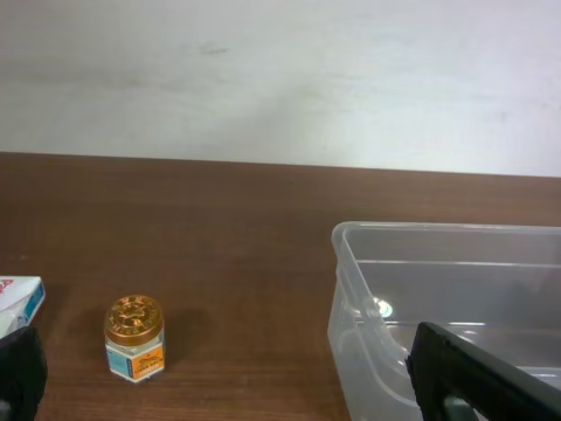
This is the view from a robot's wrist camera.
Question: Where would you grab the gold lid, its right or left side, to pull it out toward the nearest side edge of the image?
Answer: left

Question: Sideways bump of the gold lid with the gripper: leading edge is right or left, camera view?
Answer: left

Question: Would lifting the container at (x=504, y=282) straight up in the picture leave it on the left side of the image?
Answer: no

